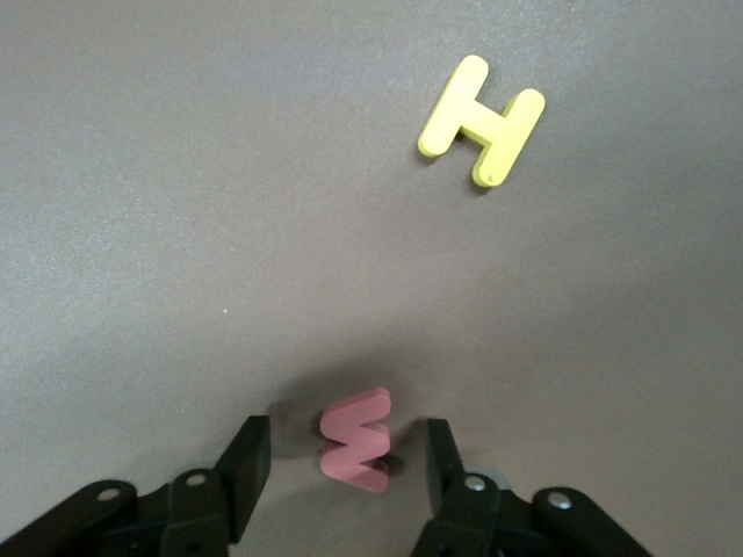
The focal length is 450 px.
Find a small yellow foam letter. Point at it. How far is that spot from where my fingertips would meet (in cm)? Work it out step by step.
Where the fingertips would meet: at (346, 453), depth ≈ 16.4 cm
Small yellow foam letter: at (502, 134), depth ≈ 13.9 cm
Ahead = object depth - fingertip depth = 13.9 - 16.4 = -2.5 cm
Right of the fingertips ≈ 5.0 cm
Down from the fingertips ≈ -10.8 cm
Distance = √(ahead² + right² + down²) = √((-2.5)² + 5.0² + (-10.8)²) = 12.2 cm
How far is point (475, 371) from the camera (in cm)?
15.8
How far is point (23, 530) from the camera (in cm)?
9.4
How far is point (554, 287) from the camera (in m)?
0.15
